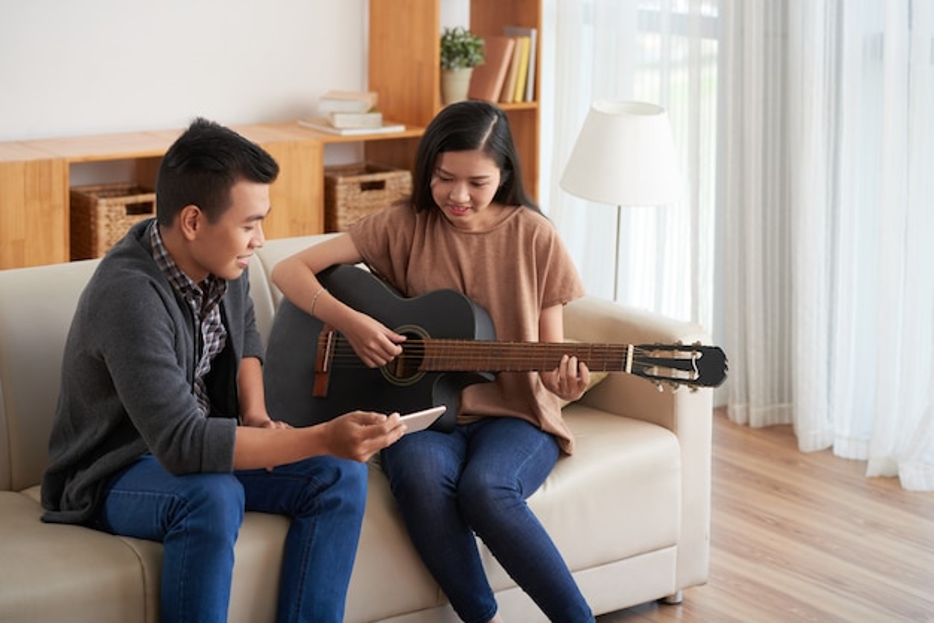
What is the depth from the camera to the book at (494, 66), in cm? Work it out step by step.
Edges: (500, 36), (480, 101)
Real span across the view ≈ 20.8 cm
Span in the image = √((500 - 480)² + (101 - 36)²) = 68 px
Focal length ≈ 1400 px
Distance from the camera = focal length · real span / span in the image = 1400 · 20.8 / 68 = 428.2 cm
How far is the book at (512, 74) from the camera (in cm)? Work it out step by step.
Edges: (521, 38), (505, 103)
Real span across the view ≈ 20.8 cm
Span in the image = √((521 - 505)² + (103 - 38)²) = 67 px
Distance from the camera = focal length · real span / span in the image = 1400 · 20.8 / 67 = 434.6 cm
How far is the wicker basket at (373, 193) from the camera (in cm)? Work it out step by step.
Edges: (324, 192), (410, 192)
Real span across the view ≈ 25.4 cm
Span in the image = 410 - 324 = 86 px
Distance from the camera = focal length · real span / span in the image = 1400 · 25.4 / 86 = 413.5 cm
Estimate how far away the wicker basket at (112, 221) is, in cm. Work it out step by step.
Edges: (69, 215), (153, 215)
Real span across the view ≈ 22.2 cm
Span in the image = 153 - 69 = 84 px
Distance from the camera = focal length · real span / span in the image = 1400 · 22.2 / 84 = 370.0 cm
